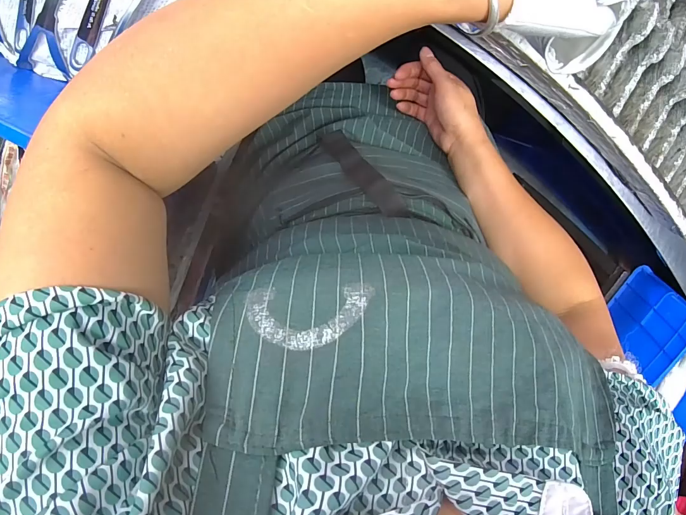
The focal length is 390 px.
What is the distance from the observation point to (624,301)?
56.7 cm

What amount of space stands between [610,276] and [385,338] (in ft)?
2.048

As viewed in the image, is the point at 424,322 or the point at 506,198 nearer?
the point at 424,322

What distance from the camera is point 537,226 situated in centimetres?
33.5

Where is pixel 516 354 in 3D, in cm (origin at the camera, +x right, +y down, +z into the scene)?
(8.9, 4.8, 18.0)

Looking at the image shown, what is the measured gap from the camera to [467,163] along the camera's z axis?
372mm

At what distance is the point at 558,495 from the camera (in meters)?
0.130

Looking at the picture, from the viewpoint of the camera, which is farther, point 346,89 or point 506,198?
point 346,89

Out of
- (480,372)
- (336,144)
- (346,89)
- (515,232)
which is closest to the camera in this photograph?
(480,372)

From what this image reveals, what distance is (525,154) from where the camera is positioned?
38.02 inches

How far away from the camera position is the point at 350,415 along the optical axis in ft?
0.483

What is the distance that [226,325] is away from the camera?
17.7 centimetres

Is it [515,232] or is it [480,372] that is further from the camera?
[515,232]

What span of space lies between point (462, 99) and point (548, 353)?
0.280 meters

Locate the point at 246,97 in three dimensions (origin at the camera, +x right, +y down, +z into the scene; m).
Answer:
(-0.041, -0.070, 0.156)

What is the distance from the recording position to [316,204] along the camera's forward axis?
0.360 meters

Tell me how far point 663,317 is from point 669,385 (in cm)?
22.1

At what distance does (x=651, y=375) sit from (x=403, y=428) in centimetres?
53.6

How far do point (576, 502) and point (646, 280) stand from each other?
2.021 ft

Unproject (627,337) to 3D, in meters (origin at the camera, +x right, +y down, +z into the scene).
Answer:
(0.472, 0.120, 0.509)

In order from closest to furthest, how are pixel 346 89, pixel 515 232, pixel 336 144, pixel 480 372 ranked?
pixel 480 372 → pixel 515 232 → pixel 336 144 → pixel 346 89

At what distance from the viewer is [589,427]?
0.554ft

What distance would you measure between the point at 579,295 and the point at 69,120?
1.284 ft
